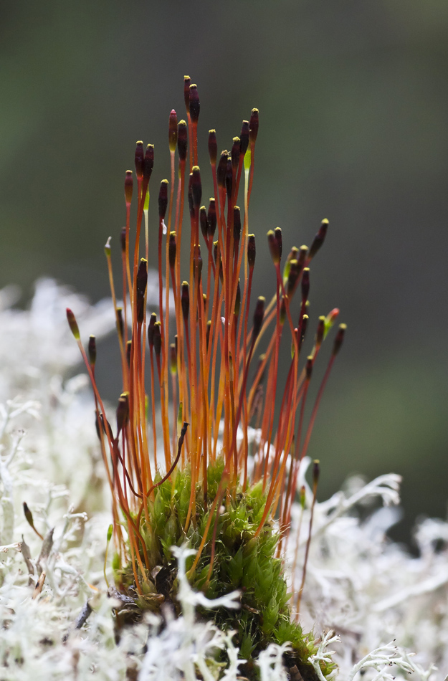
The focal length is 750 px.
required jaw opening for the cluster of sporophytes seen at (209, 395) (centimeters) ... 1.4
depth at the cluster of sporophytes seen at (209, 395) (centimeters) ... 4.7
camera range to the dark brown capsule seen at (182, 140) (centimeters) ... 4.4
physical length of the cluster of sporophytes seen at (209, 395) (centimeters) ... 3.5
